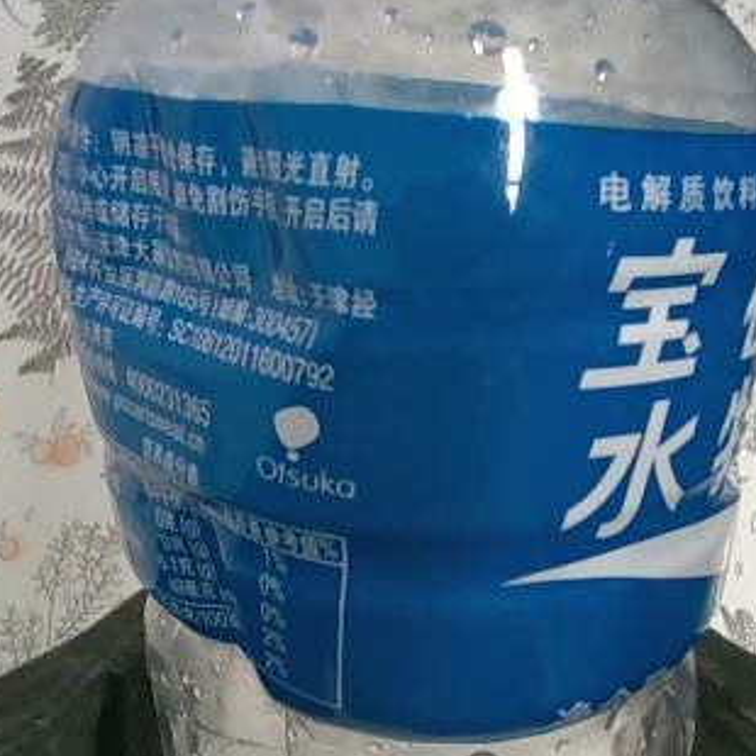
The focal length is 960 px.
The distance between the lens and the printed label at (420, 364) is 5.9cm.
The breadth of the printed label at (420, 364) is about 5.1cm.
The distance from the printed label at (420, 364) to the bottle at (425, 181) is 1.1cm.
